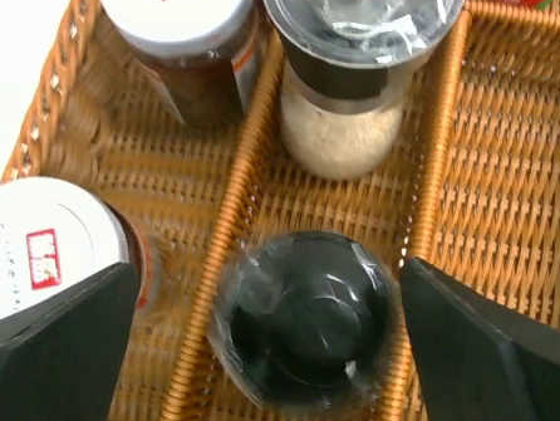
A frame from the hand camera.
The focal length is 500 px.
Operator: Locate a blurred black-lidded jar and estimate the distance from the camera (cm). Don't guess: give N/A if it isn't shown.
Robot: (306,319), 13.7 cm
Operator: Looking at this photo, is pixel (382,83) farther from the camera than pixel (175,201)?
Robot: No
Operator: Estimate depth: the tray seen at (545,179). Tell me briefly. Don't guess: give N/A if it isn't shown.
Robot: About 26.4 cm.
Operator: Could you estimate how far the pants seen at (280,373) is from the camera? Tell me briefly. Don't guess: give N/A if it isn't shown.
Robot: N/A
